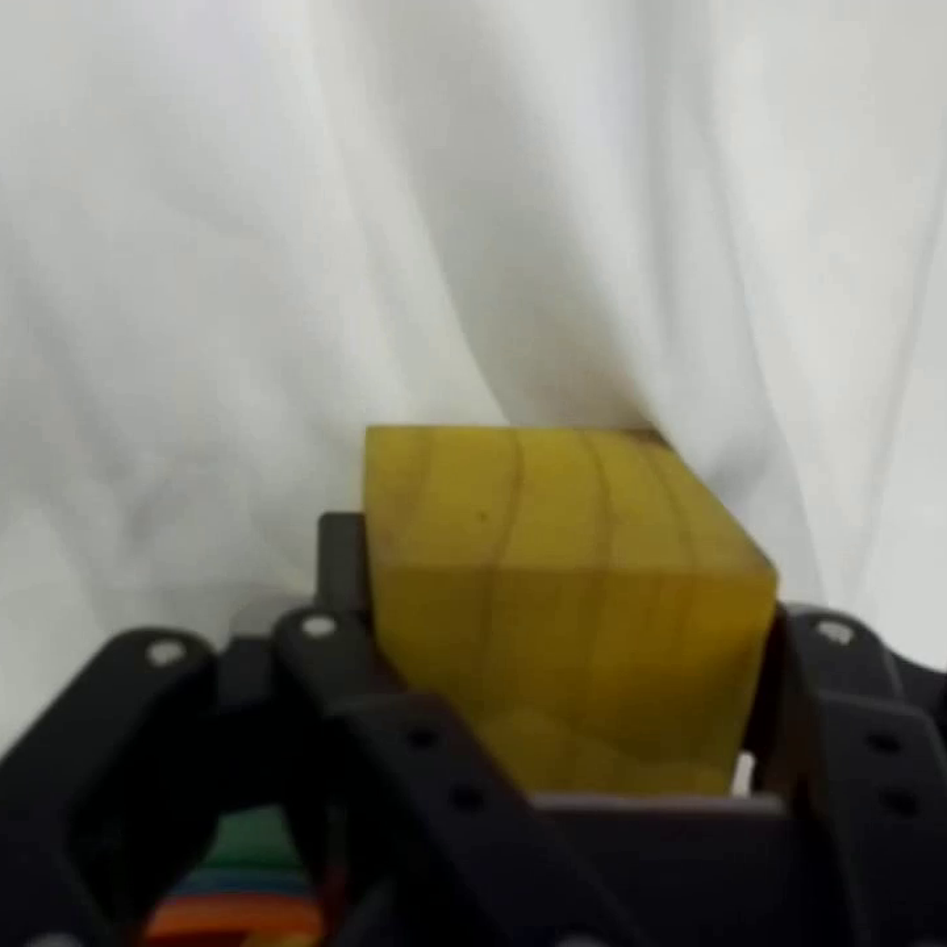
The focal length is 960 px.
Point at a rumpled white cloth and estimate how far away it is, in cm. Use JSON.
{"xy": [30, 329], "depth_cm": 17.7}
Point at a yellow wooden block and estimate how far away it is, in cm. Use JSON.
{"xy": [554, 631], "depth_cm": 13.0}
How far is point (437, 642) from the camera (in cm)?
13.0
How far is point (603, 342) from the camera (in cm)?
18.1
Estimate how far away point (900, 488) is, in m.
0.21
